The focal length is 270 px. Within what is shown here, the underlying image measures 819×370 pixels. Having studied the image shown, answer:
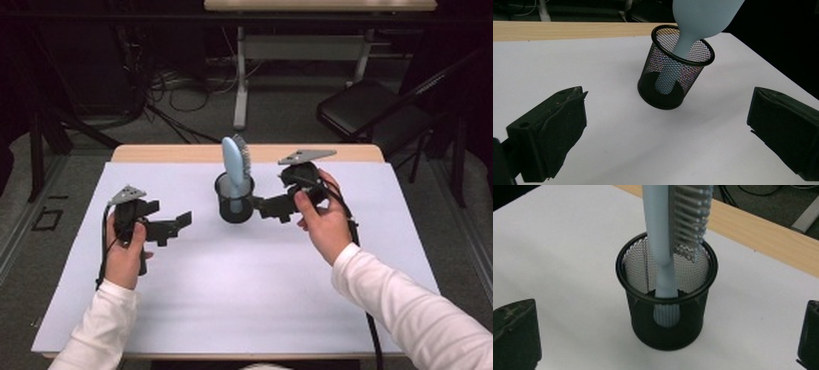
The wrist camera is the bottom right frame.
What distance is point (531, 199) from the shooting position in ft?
1.584

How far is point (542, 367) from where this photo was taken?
0.278 m

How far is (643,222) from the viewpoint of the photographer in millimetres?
430

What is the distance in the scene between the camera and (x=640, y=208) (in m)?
0.454

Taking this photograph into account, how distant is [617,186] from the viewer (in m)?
0.536

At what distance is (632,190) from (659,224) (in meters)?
0.383

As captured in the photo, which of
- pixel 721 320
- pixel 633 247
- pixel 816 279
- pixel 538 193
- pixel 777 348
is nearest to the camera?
pixel 633 247

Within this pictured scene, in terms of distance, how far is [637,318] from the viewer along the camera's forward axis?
0.857 ft

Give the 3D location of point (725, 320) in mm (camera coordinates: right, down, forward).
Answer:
(80, 50, 309)

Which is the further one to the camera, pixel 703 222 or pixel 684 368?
pixel 684 368

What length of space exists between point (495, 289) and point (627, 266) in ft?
0.697

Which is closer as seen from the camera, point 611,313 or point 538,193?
point 611,313

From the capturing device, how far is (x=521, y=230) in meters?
0.426

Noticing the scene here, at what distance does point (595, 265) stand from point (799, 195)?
1549 mm

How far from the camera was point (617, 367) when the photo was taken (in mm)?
277

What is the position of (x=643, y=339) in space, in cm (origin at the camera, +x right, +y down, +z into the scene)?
(-1.4, 6.8, 28.8)

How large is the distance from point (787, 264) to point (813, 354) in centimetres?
34.0

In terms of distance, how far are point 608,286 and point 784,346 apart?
21.7 cm

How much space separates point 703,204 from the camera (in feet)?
0.535

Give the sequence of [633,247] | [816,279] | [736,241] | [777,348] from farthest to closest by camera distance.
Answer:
1. [736,241]
2. [816,279]
3. [777,348]
4. [633,247]

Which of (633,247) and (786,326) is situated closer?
(633,247)

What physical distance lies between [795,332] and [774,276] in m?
0.081

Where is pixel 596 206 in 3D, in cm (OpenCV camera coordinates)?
(-10.3, -12.2, 46.1)
